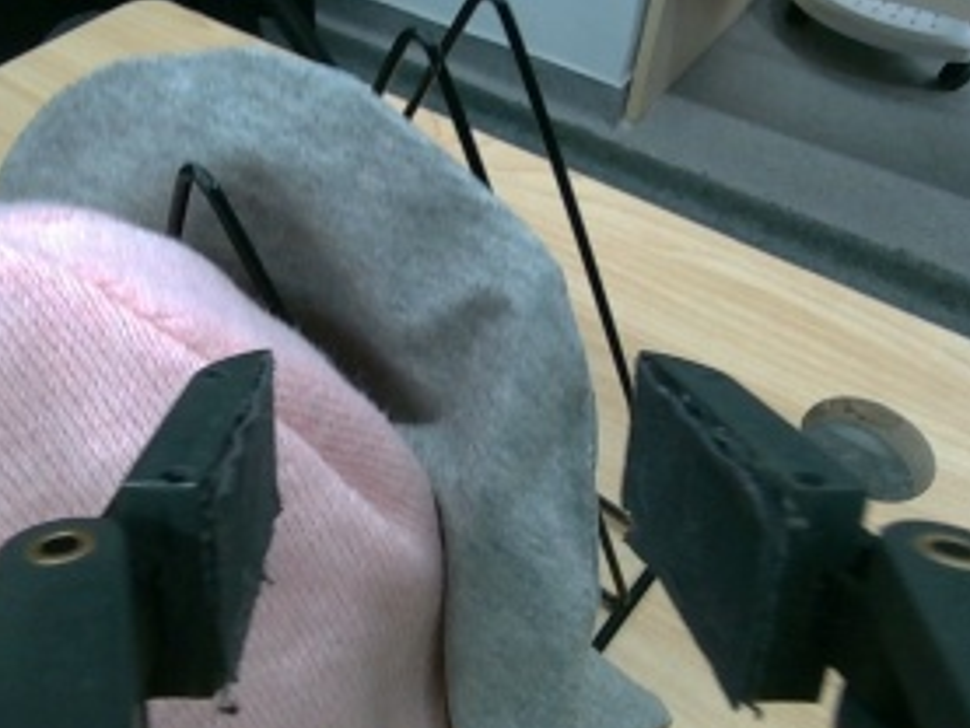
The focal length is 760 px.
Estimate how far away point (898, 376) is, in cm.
32.1
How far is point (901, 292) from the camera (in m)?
1.11
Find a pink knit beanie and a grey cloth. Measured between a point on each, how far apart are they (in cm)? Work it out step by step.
Pink knit beanie: pixel (29, 320), depth ≈ 10.5 cm
Grey cloth: pixel (418, 278), depth ≈ 14.2 cm
Gap across the image ≈ 5.6 cm
Depth gap = 14.2 - 10.5 = 3.7 cm
Distance = √(gap across the image² + depth gap²) = √(5.6² + 3.7²) = 6.7 cm
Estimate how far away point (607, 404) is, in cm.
31.7
